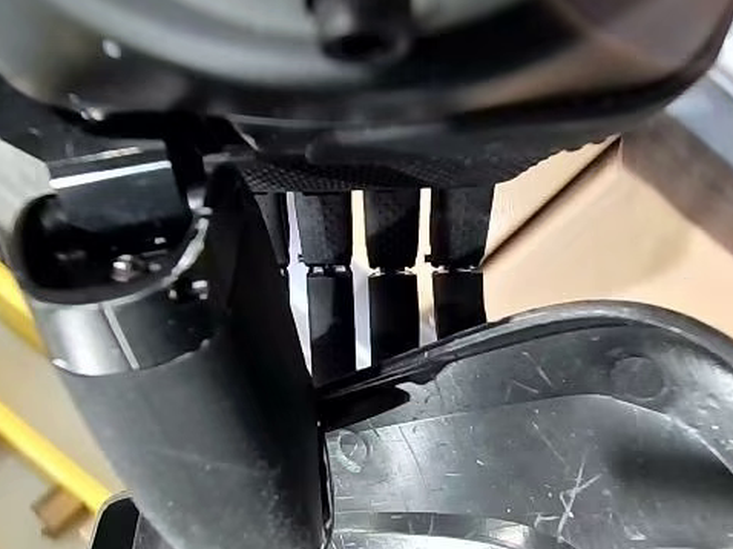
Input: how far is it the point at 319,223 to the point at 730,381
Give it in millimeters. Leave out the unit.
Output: 95
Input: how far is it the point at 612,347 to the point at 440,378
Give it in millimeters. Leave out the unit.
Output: 28
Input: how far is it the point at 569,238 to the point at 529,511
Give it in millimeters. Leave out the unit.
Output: 409
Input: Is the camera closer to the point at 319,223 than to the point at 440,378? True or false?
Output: false
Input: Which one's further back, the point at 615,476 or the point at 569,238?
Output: point at 569,238
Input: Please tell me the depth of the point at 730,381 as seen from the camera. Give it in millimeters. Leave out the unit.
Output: 76
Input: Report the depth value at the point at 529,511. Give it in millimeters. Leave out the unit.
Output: 82
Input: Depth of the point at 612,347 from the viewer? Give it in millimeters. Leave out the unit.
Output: 76
